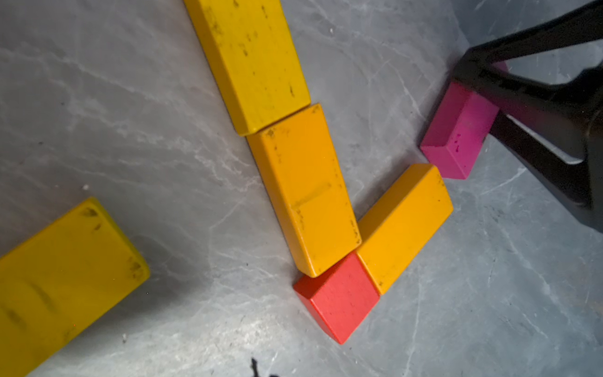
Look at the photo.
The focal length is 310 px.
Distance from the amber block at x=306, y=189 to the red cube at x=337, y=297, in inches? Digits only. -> 1.9
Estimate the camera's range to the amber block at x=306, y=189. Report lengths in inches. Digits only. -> 5.0
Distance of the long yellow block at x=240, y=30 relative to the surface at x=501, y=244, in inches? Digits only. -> 8.5
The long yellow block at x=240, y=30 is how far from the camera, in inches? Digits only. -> 4.3
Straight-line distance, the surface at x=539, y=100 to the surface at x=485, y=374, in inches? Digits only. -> 7.5
